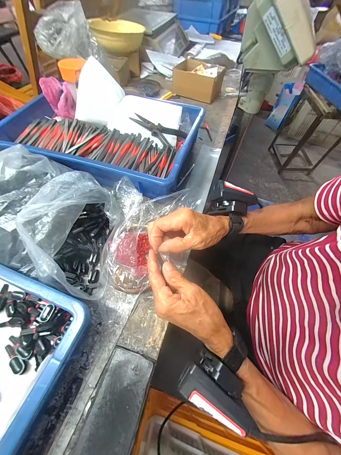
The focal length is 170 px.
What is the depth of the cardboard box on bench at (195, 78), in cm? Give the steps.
Opposite edges: (172, 73), (221, 87)
True size ~ 17.7 cm
Apparent size = sqrt((221 - 172)**2 + (87 - 73)**2) = 51 px
Depth = focal length * true size / apparent size = 170 * 17.7 / 51 = 59.0 cm
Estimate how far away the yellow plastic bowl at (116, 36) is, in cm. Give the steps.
Opposite edges: (89, 27), (145, 31)
True size ~ 19.8 cm
Apparent size = sqrt((145 - 89)**2 + (31 - 27)**2) = 56 px
Depth = focal length * true size / apparent size = 170 * 19.8 / 56 = 60.1 cm
